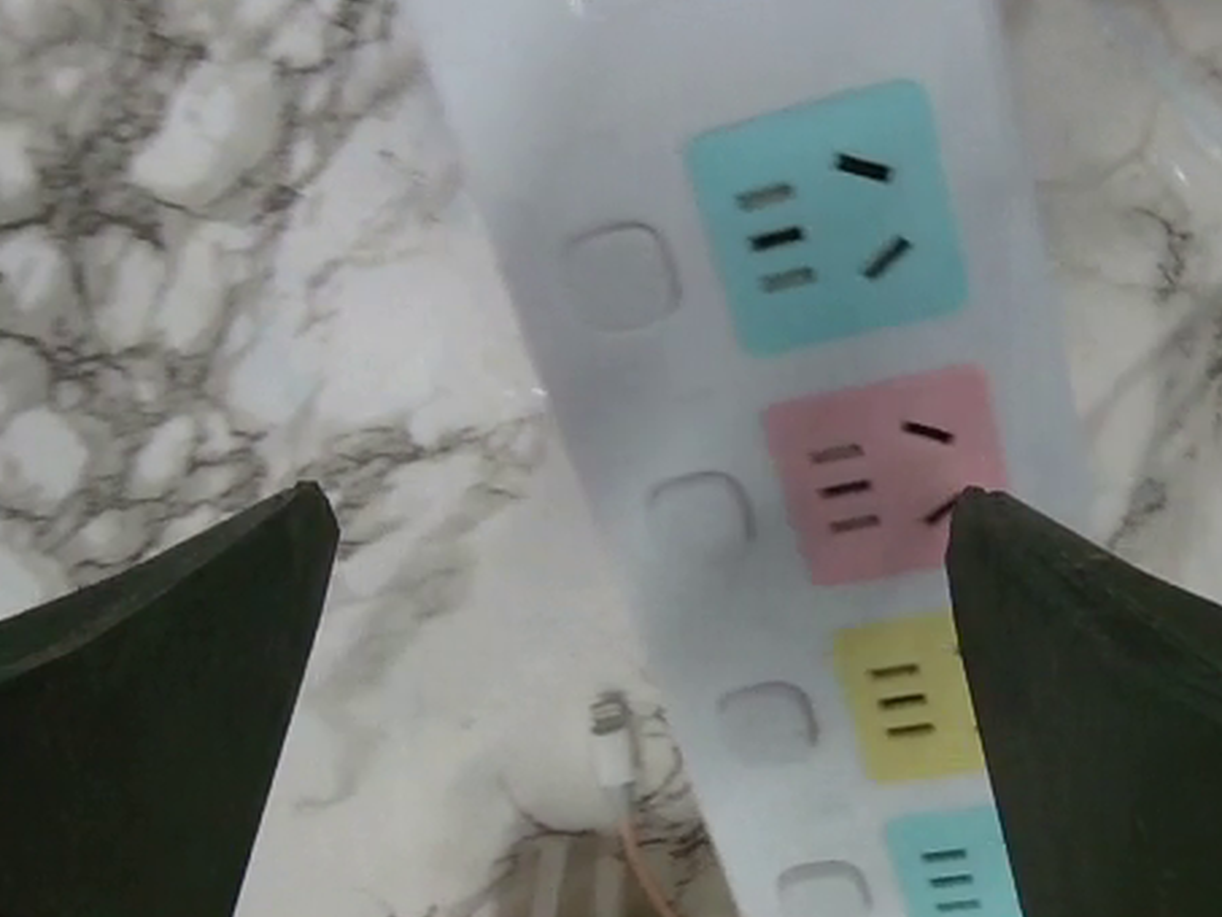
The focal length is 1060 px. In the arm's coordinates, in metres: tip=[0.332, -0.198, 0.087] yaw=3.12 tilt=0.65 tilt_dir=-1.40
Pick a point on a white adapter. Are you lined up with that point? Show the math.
White adapter: pixel (697, 4)
Going straight down, the gripper lands at: (667, 471)
Error right in the picture ≈ 0.007 m
Error up in the picture ≈ 0.069 m
Picture right, in the arm's axes = (cos(yaw), sin(yaw)) = (cos(3.12), sin(3.12)) = (-1.000, 0.022)
Picture up, in the arm's axes = (-sin(yaw), cos(yaw)) = (-0.022, -1.000)
Move = error right · picture right + error up · picture up = 0.007 · (-1.000, 0.022) + 0.069 · (-0.022, -1.000) = (-0.009, -0.069) m
New position = tip + move = (0.332, -0.198) + (-0.009, -0.069) = (0.323, -0.267) m
Distance to move = √((-0.009)² + (-0.069)²) = 0.070 m
Lined up (within 0.02 m)? 0.070 ≥ 0.02, so no
